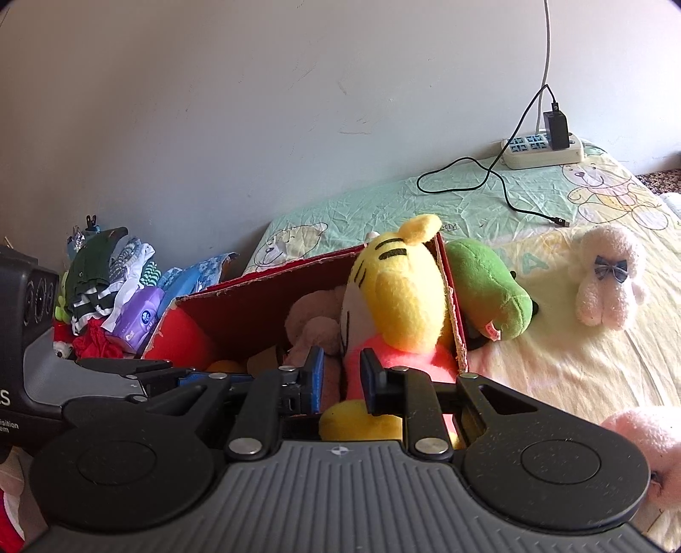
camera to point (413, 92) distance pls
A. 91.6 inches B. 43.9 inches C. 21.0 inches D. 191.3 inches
C

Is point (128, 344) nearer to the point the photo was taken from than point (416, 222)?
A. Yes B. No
B

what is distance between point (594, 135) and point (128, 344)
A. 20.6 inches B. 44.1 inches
B

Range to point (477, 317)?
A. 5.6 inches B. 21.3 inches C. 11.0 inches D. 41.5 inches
C

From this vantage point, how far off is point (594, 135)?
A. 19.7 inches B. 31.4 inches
A

